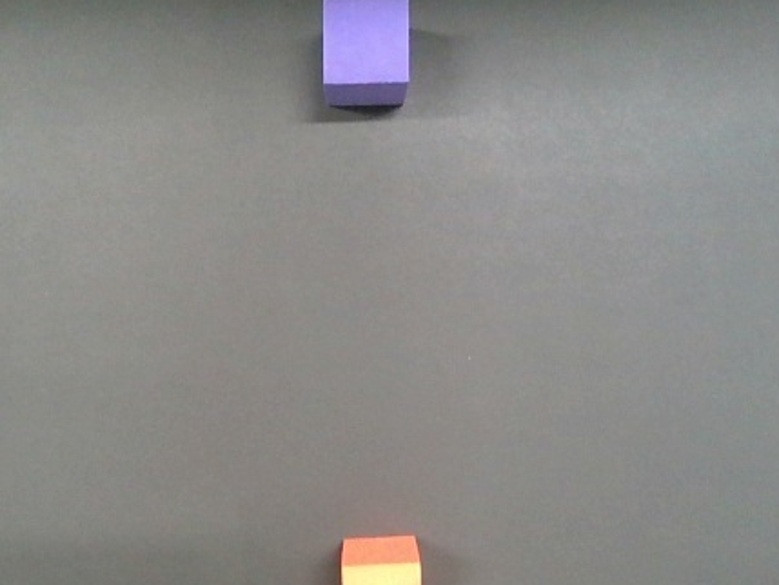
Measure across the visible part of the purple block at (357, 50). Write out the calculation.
Physical size: about 6.0 cm
Opposite edges: (324, 50), (407, 50)
Size in pixels = 407 - 324 = 83 px
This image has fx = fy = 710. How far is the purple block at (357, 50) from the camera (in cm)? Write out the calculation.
Depth = focal length * physical size / size in pixels = 710 * 6.0 / 83 = 51.3 cm
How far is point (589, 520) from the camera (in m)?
0.588
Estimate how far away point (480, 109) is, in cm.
55.5
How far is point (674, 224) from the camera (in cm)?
55.7
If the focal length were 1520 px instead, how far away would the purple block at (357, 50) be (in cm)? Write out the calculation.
Depth = focal length * physical size / size in pixels = 1520 * 6.0 / 83 = 109.9 cm
